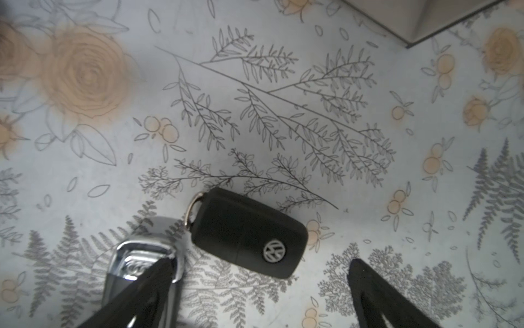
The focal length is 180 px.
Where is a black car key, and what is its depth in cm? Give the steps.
Location: (237, 228)
Edge pixels: (187, 208), (301, 256)
Size in pixels = √((301 - 187)² + (256 - 208)²) = 124 px
Physical size ≈ 7.1 cm
Depth = focal length × physical size / size in pixels = 180 × 7.1 / 124 = 10.3 cm
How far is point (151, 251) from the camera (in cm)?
9.7
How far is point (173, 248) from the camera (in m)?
0.101
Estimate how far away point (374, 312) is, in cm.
8.1
